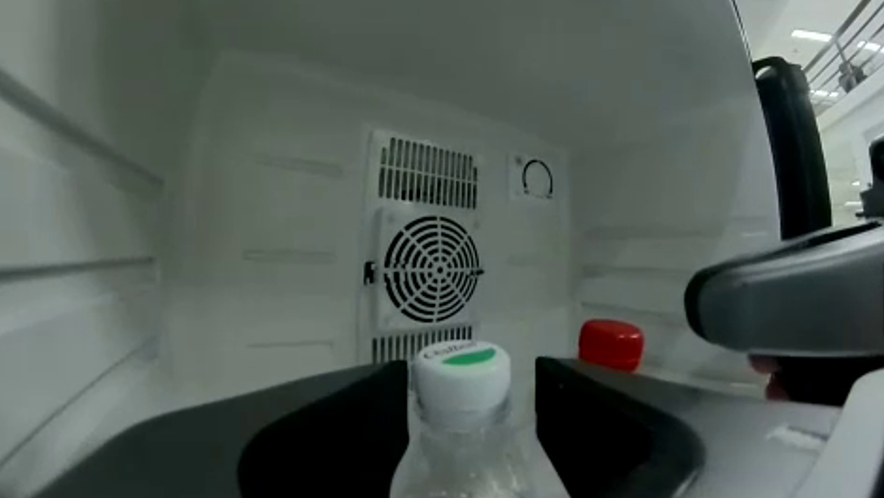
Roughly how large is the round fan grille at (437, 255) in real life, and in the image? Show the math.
Actual span ≈ 7.6 cm
Opposite edges: (407, 316), (454, 223)
Span in the image = √((454 − 407)² + (316 − 223)²) = 104 px
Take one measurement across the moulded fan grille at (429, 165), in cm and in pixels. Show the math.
Actual span ≈ 4.4 cm
Opposite edges: (424, 202), (432, 146)
Span in the image = √((432 − 424)² + (202 − 146)²) = 57 px
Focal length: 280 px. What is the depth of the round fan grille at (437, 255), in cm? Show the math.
Depth = focal length × actual span / span in the image = 280 × 7.6 / 104 = 20.5 cm
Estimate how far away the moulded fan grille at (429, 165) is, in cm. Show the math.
Depth = focal length × actual span / span in the image = 280 × 4.4 / 57 = 21.6 cm
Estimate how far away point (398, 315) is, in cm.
18.8
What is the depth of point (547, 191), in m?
0.285
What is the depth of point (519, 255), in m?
0.255
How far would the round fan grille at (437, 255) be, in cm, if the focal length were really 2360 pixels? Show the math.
Depth = focal length × actual span / span in the image = 2360 × 7.6 / 104 = 172.5 cm
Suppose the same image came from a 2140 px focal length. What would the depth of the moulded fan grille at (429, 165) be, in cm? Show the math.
Depth = focal length × actual span / span in the image = 2140 × 4.4 / 57 = 165.2 cm
